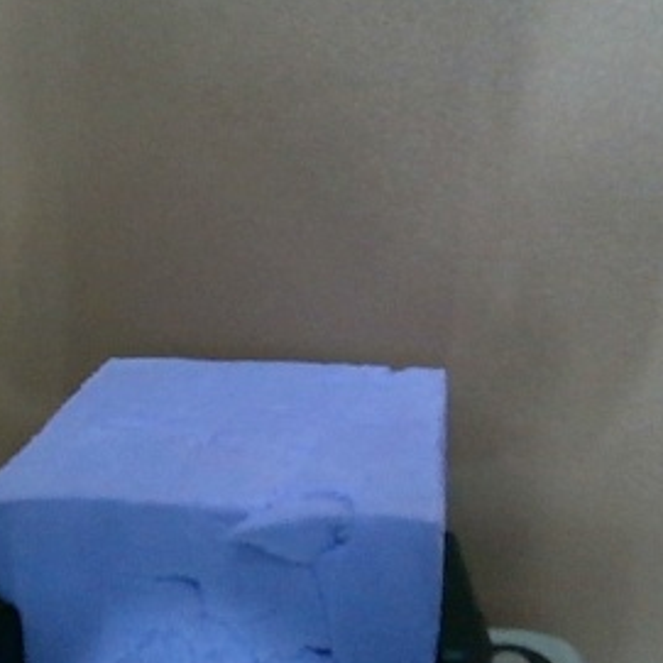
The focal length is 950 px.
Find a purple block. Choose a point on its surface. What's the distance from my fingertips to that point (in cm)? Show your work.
Where the fingertips would meet: pixel (244, 608), depth ≈ 16.4 cm
Purple block: pixel (211, 544), depth ≈ 11.6 cm
Ahead = object depth - fingertip depth = 11.6 - 16.4 = -4.8 cm
Right of the fingertips ≈ -0.1 cm
Down from the fingertips ≈ -2.6 cm
Distance = √(ahead² + right² + down²) = √((-4.8)² + (-0.1)² + (-2.6)²) = 5.5 cm
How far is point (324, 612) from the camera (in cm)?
11.6
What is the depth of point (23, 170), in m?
0.179
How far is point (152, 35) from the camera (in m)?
0.169
